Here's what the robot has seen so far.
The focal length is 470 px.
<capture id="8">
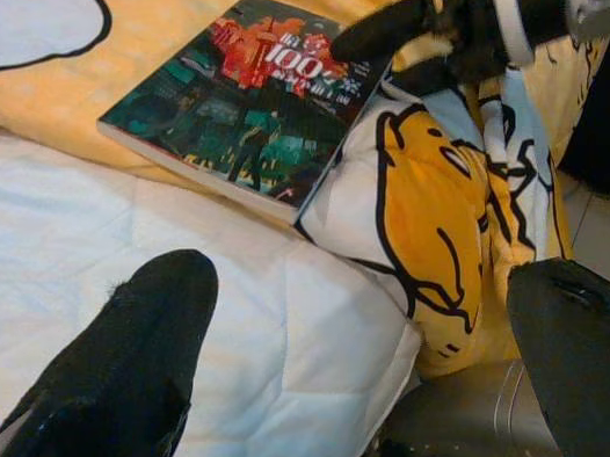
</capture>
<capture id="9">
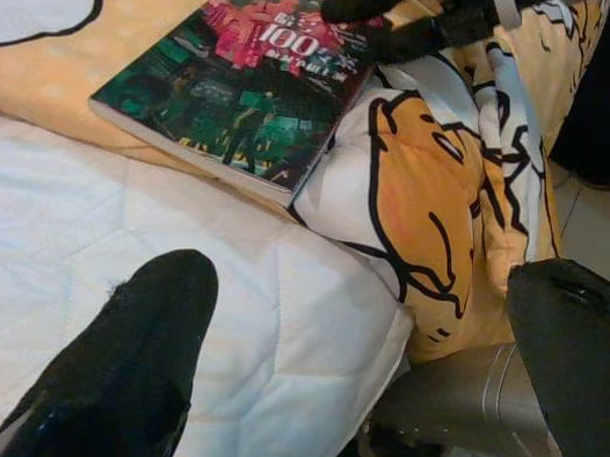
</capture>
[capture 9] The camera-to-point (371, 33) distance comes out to 356 mm.
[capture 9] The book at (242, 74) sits 314 mm from the camera.
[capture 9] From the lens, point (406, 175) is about 310 mm away.
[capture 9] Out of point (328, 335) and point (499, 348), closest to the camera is point (328, 335).
